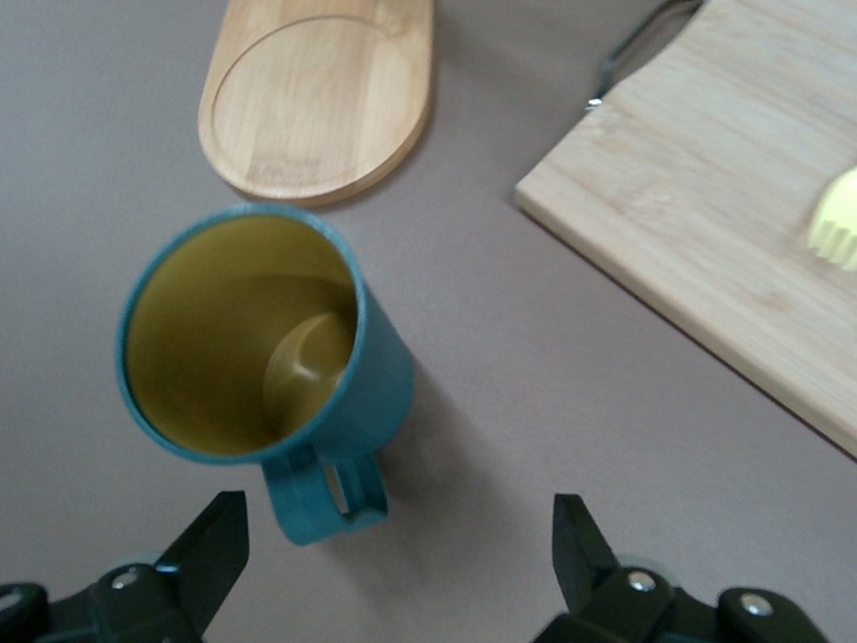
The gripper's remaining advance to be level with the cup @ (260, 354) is 6.7 cm.
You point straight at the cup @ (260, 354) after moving 6.5 cm left and 4.5 cm up.
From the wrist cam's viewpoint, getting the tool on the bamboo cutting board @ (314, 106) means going up.
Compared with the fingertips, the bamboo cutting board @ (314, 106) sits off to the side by 5.8 cm left.
